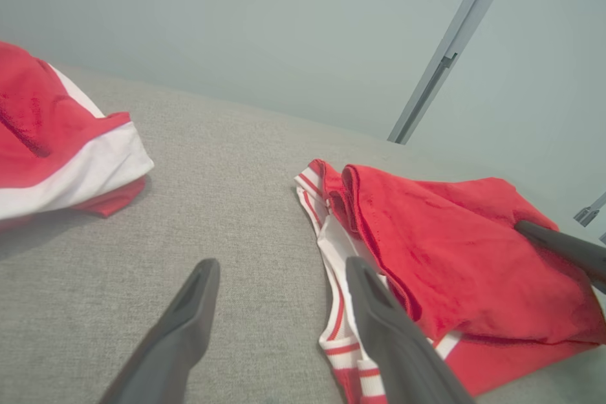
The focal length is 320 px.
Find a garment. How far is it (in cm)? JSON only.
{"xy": [498, 302], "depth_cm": 21.5}
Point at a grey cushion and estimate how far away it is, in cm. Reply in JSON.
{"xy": [19, 309], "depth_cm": 14.5}
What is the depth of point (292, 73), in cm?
67.5
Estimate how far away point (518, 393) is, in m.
0.211
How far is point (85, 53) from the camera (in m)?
0.578
